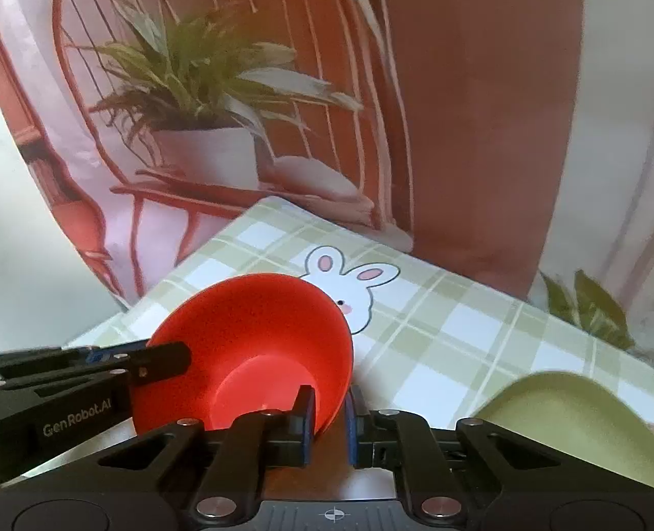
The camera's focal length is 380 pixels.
camera range to the green plate seen at [583, 424] (m) = 0.158
camera range to the cloth seen at [450, 347] (m) = 0.228
camera range to the spot at [466, 44] (m) = 0.177
camera range to the spot at [376, 216] (m) = 0.335
camera range to the spot at [179, 131] (m) = 0.364
camera range to the spot at [607, 212] (m) = 0.194
